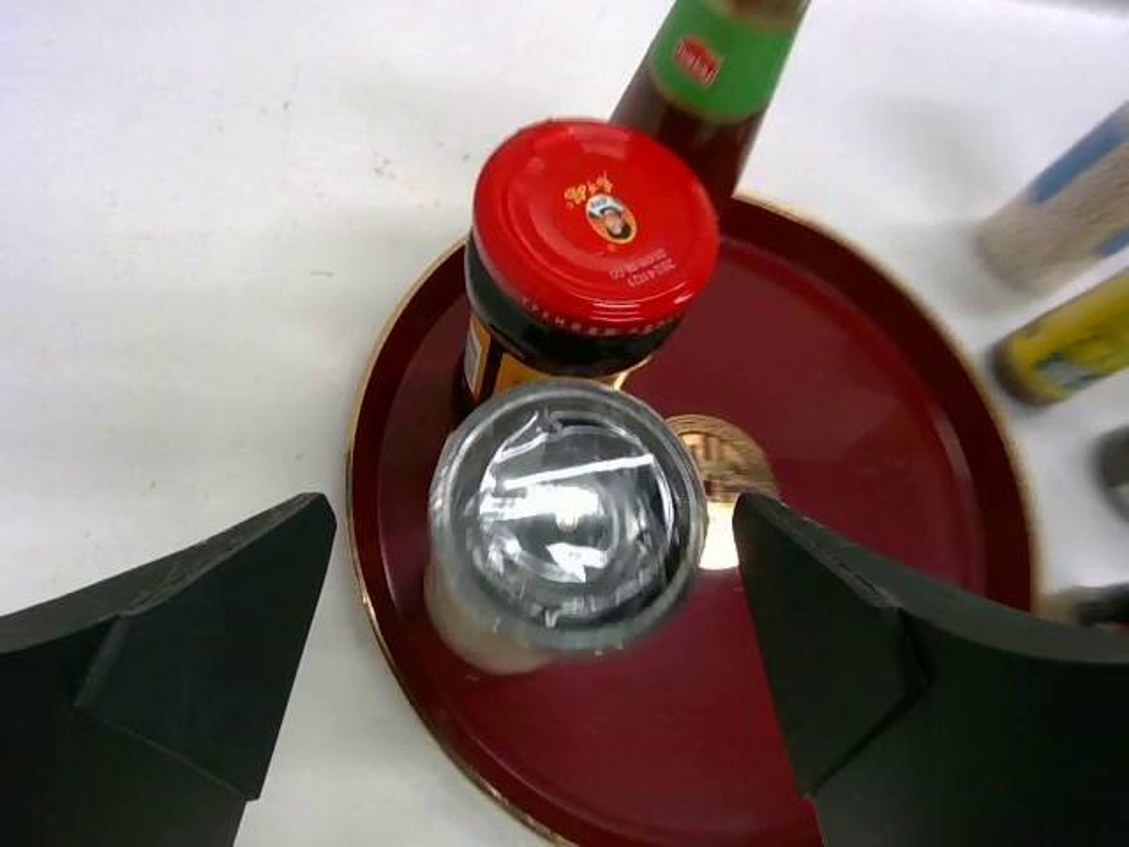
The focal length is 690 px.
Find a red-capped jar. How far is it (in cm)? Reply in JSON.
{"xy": [593, 233], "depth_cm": 17.6}
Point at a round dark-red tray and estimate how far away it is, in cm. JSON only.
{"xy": [644, 745], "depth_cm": 26.1}
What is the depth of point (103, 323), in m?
0.282
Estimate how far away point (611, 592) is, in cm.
14.6
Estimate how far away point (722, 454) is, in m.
0.312
